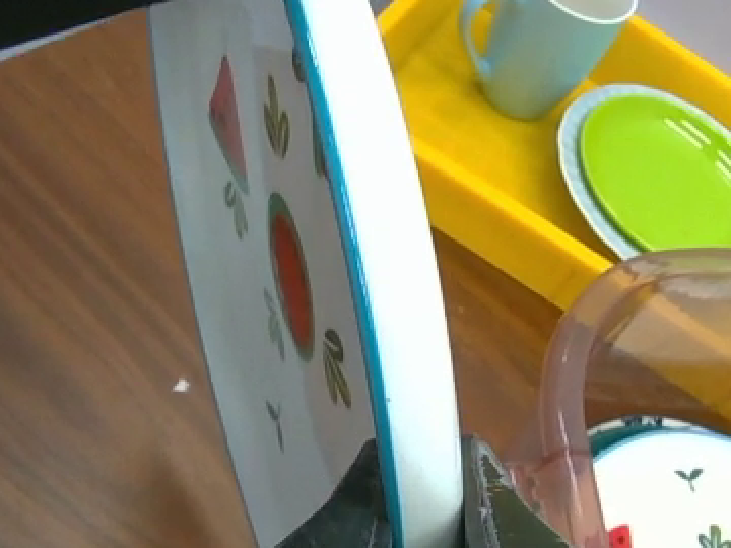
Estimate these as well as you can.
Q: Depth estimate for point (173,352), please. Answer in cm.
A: 42.0 centimetres
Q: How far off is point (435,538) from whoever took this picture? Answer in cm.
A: 9.8 centimetres
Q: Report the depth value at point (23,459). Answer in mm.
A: 372 millimetres
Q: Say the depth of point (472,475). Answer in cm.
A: 11.7 centimetres
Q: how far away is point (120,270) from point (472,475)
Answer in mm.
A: 354 millimetres
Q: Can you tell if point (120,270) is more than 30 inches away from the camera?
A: no
